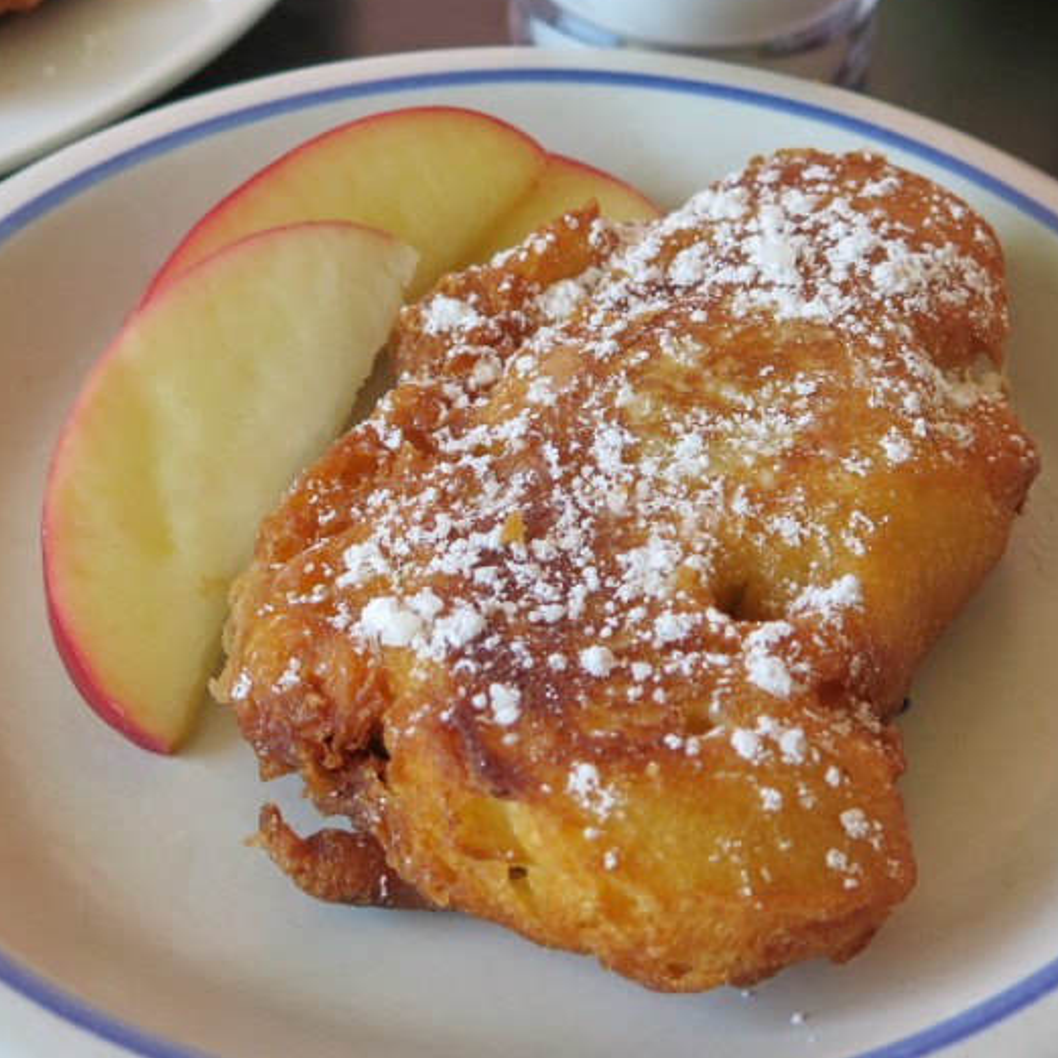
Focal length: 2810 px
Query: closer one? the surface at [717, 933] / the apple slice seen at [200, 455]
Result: the surface at [717, 933]
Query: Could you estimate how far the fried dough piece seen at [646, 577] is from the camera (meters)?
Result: 0.297m
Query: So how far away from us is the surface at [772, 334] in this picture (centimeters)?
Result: 32.7cm
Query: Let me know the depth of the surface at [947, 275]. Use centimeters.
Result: 33.9cm
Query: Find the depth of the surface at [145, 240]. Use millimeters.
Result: 361mm
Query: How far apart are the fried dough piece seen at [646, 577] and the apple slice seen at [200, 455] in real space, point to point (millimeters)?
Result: 65mm
